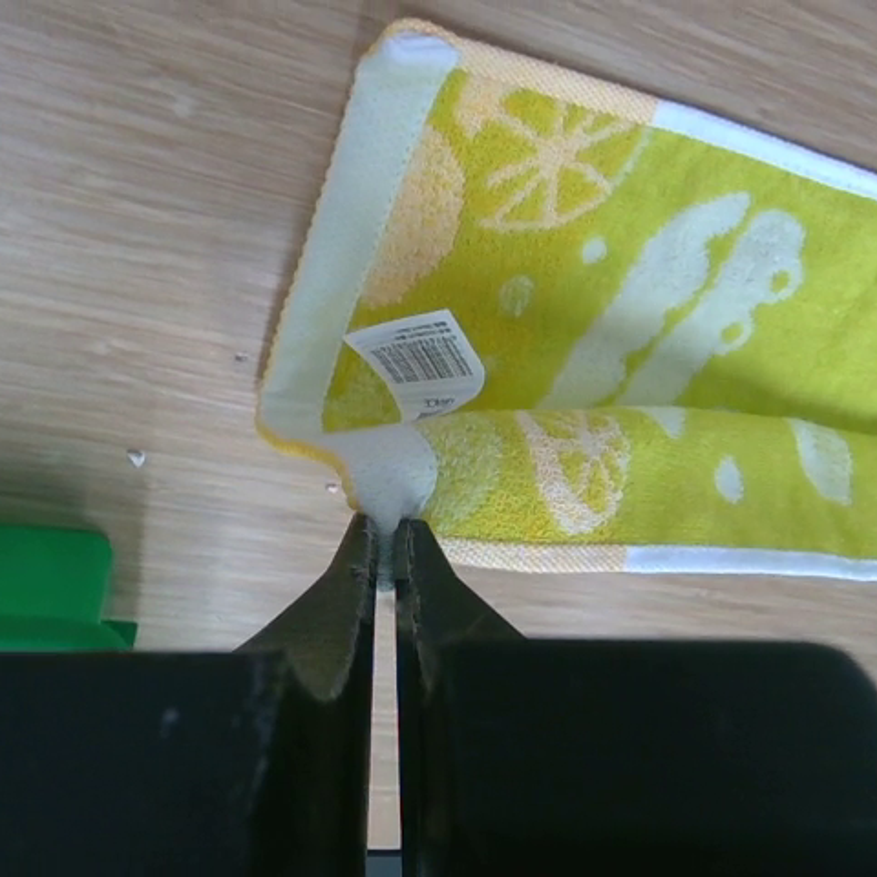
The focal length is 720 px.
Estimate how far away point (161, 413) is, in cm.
22.7
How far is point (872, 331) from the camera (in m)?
0.242
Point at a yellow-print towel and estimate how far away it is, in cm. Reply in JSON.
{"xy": [603, 327], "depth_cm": 22.8}
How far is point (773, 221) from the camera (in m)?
0.213
